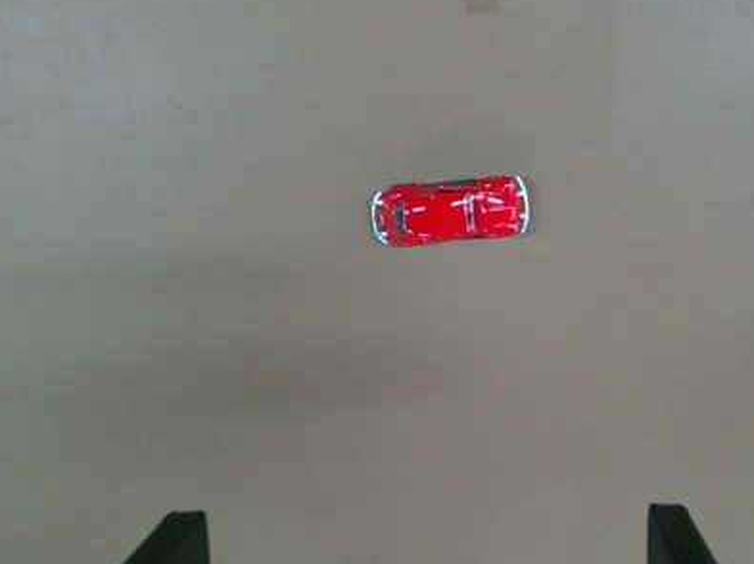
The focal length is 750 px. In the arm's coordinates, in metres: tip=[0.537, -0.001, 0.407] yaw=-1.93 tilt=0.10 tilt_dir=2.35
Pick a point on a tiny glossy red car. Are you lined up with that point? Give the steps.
Tiny glossy red car: at (476, 208)
Spot straight below the gripper: (488, 230)
Gap right in the picture ≈ -0.008 m
Gap up in the picture ≈ 0.017 m
Picture right, in the arm's axes = (cos(yaw), sin(yaw)) = (cos(-1.93), sin(-1.93)) = (-0.352, -0.936)
Picture up, in the arm's axes = (-sin(yaw), cos(yaw)) = (0.936, -0.352)
Move = gap right · picture right + gap up · picture up = -0.008 · (-0.352, -0.936) + 0.017 · (0.936, -0.352) = (0.019, 0.002) m
New position = tip + move = (0.537, -0.001) + (0.019, 0.002) = (0.556, 0.001) m
Length of the move = √(0.019² + 0.002²) = 0.019 m
Lined up (within 0.02 m)? 0.019 < 0.02, so yes
